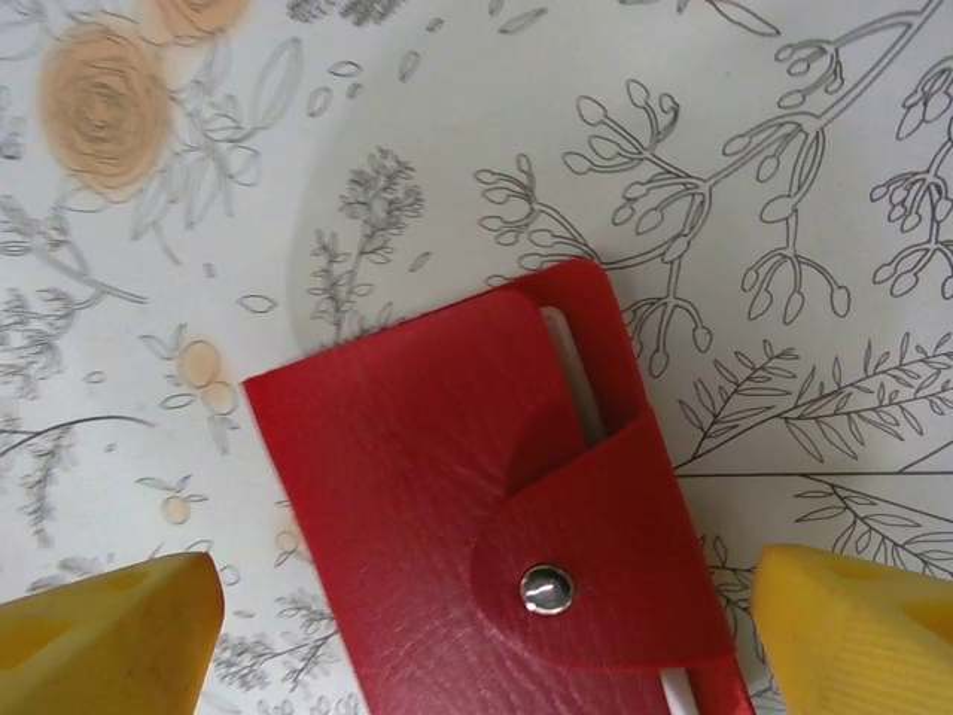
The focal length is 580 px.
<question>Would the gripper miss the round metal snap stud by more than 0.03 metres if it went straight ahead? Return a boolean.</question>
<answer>False</answer>
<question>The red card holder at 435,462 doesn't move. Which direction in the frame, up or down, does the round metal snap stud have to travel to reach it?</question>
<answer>up</answer>
